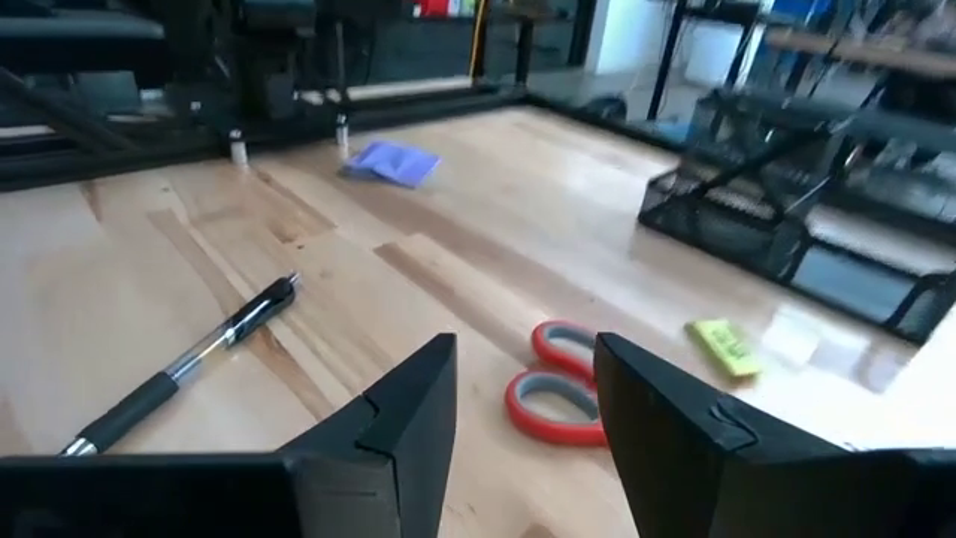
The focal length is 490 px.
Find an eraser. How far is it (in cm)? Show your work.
Location: (714, 335)
Edges: (702, 321), (754, 374)
Apparent span = sqrt((754 - 702)**2 + (374 - 321)**2) = 74 px
Actual span ~ 4.2 cm
Depth = focal length * actual span / apparent span = 490 * 4.2 / 74 = 27.8 cm
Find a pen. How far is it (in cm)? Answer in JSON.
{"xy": [111, 426], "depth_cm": 18.9}
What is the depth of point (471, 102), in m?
0.647
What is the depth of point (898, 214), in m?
0.433
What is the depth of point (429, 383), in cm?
7.7
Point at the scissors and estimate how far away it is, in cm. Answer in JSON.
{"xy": [565, 380], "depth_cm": 23.6}
